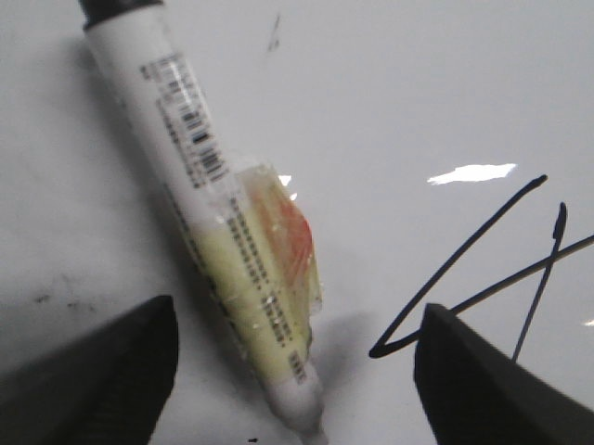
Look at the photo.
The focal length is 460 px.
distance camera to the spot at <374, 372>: 5.4 inches
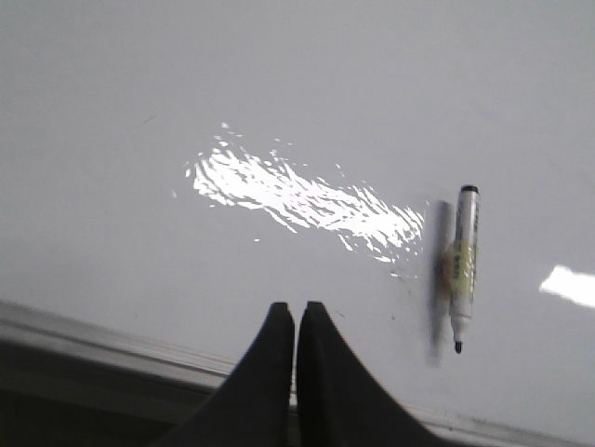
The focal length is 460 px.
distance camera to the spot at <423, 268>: 13.9 inches
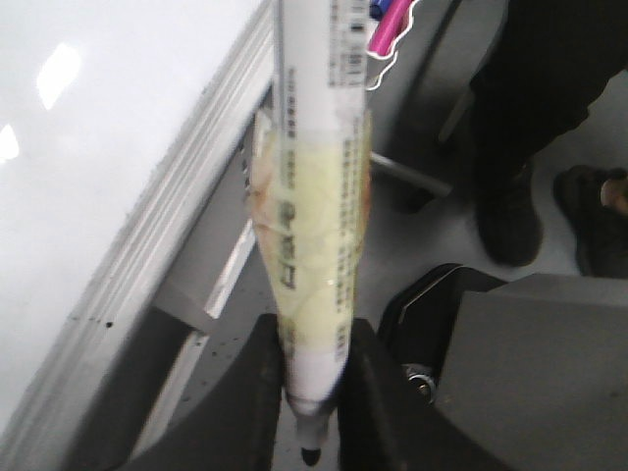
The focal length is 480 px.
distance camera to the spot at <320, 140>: 3.3 inches
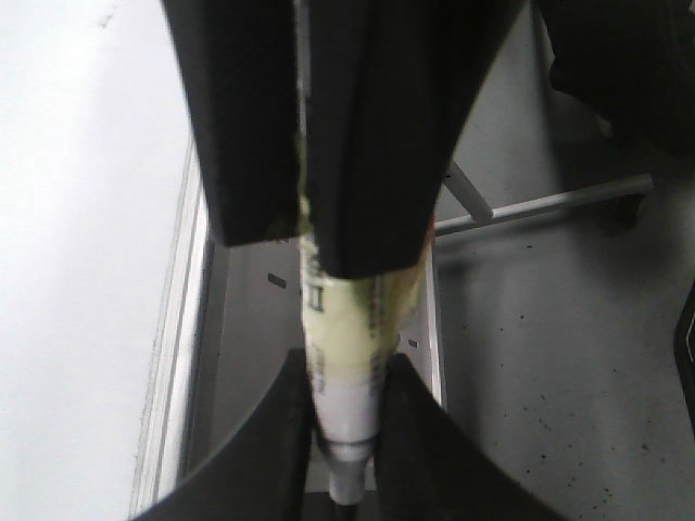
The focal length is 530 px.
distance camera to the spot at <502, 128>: 47.1 inches
